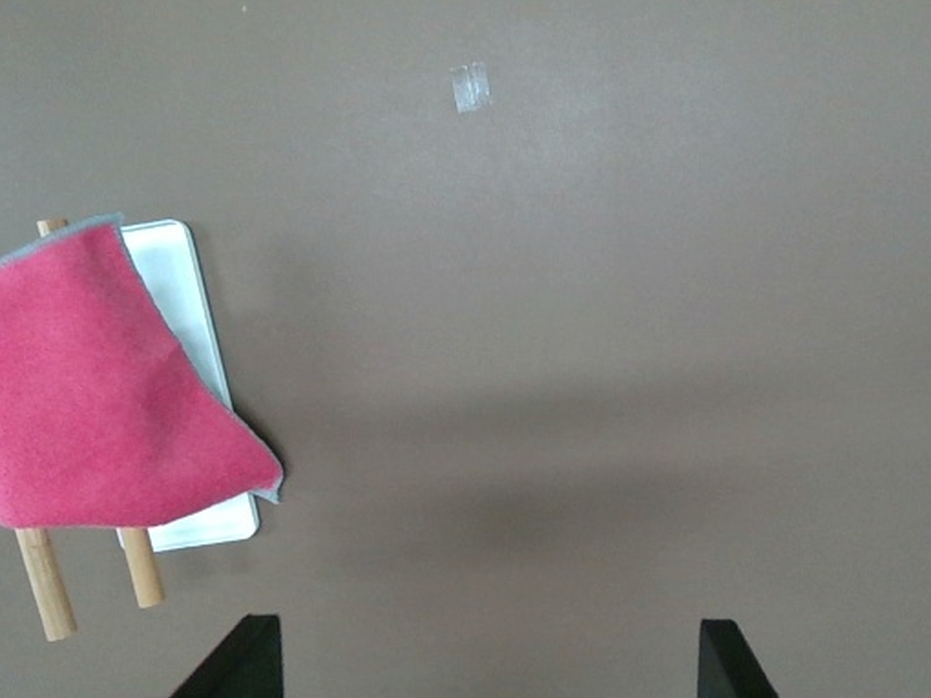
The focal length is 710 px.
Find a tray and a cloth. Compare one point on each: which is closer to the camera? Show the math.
Tray: at (161, 247), depth ~ 51.0 cm
Cloth: at (92, 421), depth ~ 41.7 cm
Comparison: 41.7 < 51.0
Answer: cloth
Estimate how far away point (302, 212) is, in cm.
50.7
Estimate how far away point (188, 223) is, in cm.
51.0
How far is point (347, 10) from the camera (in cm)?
48.2
